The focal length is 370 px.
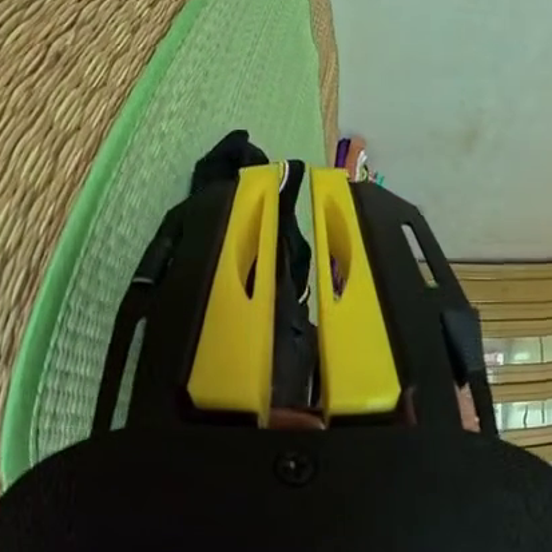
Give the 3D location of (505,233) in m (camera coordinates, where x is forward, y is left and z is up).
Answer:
(2.094, -1.453, 0.206)

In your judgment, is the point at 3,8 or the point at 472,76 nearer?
the point at 3,8

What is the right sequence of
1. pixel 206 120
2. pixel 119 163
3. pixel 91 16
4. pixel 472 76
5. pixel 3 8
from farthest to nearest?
pixel 472 76 > pixel 206 120 > pixel 119 163 > pixel 91 16 > pixel 3 8

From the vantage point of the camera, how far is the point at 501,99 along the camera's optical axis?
1.15m

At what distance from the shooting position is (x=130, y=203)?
198mm

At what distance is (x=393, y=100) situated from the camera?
1268 millimetres

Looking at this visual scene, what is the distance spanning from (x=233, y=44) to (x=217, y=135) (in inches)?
3.71

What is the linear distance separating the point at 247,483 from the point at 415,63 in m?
1.36

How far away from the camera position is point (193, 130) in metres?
0.25

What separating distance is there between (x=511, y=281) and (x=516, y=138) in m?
1.36

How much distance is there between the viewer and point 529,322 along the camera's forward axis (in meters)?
2.24

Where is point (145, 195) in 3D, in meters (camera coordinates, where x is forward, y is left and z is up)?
(0.210, 0.078, 0.045)

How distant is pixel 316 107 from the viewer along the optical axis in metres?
0.82

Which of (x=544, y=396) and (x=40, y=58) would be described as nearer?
(x=40, y=58)

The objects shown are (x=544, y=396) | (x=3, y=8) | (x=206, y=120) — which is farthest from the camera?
(x=544, y=396)

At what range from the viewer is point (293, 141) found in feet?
2.02

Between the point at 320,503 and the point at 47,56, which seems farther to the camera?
the point at 47,56

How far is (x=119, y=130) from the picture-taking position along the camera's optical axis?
17.9 centimetres

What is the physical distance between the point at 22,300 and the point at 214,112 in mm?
216

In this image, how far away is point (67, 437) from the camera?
0.535 feet

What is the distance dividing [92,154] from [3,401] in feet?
0.39

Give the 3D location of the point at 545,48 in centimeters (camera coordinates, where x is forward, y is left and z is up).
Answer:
(89.1, -92.8, 71.3)

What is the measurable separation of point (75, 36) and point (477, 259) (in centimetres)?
280.7
